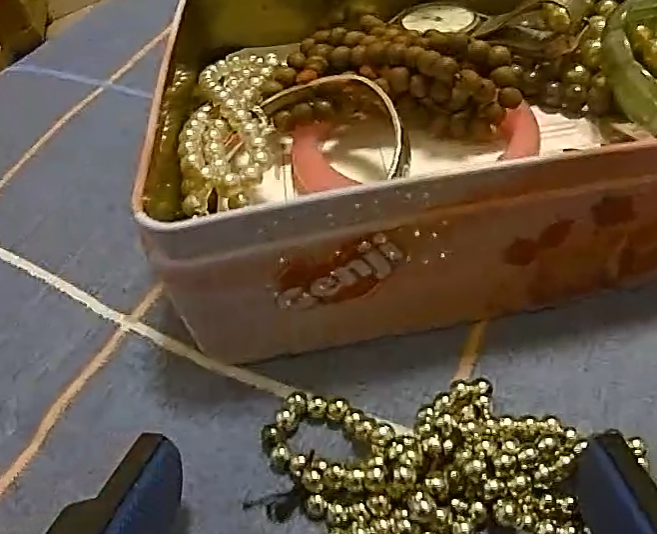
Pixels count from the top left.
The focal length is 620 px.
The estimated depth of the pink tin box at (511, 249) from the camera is 13 centimetres.
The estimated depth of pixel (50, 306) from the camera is 17 centimetres.
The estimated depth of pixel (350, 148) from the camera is 20 centimetres.
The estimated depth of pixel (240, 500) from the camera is 13 centimetres.
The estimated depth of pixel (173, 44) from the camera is 18 centimetres.
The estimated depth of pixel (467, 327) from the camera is 15 centimetres.
